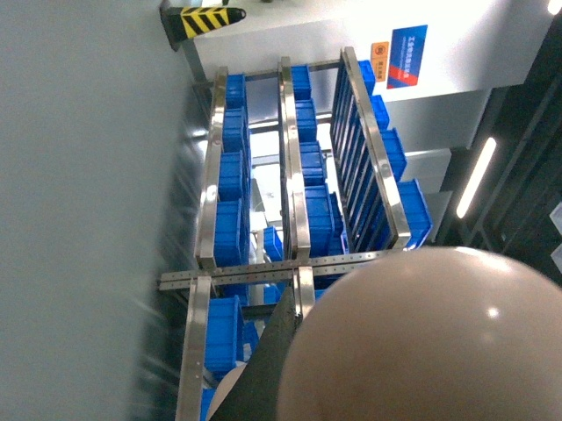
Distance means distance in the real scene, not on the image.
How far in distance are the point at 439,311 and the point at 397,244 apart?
6.426 ft

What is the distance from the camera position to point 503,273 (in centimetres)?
7.7

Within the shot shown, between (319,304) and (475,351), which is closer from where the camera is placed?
(475,351)

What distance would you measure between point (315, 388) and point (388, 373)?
1.5cm

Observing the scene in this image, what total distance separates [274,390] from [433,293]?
1.66 inches

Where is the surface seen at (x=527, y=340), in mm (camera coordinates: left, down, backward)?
(-45, 24, -67)

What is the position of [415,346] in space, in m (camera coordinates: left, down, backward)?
(-0.024, 0.025, -0.068)

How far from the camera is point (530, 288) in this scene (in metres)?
0.07

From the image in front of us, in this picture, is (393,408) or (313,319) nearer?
(393,408)

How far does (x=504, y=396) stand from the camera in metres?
0.06

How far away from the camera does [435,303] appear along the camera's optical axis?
0.241 ft

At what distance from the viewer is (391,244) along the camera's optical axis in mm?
1990

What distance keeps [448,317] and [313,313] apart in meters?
0.03

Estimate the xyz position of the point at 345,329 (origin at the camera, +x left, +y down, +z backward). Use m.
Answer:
(-0.012, 0.024, -0.076)

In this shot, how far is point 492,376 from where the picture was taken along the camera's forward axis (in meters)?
0.06

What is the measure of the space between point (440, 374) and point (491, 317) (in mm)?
16

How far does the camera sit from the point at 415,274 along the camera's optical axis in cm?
8.0

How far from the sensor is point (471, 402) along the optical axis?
0.06 metres

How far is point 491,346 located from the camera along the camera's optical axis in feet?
0.22
